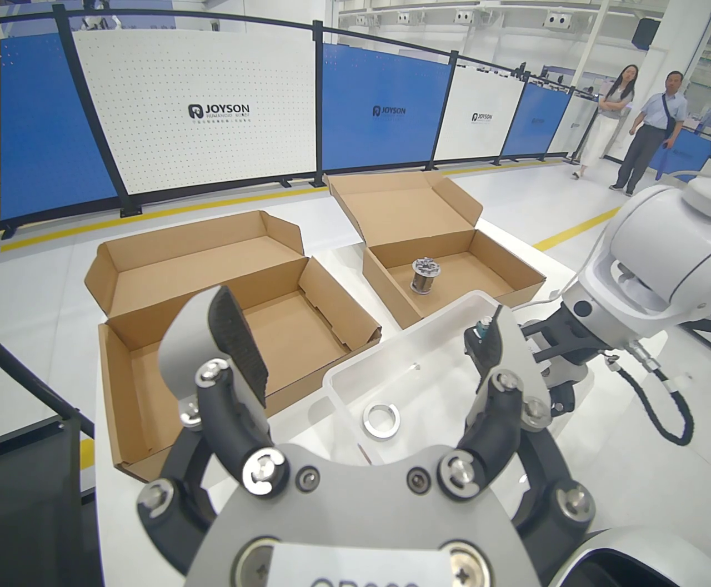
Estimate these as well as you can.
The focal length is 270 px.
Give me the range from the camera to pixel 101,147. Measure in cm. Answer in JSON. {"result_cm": 149.5}
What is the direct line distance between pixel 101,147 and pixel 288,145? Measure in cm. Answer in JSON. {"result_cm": 117.6}
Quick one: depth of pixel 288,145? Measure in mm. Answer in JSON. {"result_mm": 2004}
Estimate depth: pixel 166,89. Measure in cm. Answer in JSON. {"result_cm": 148.4}
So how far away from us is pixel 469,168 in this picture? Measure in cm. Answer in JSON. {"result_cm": 294.9}
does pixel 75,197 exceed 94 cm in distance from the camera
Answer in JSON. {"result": true}
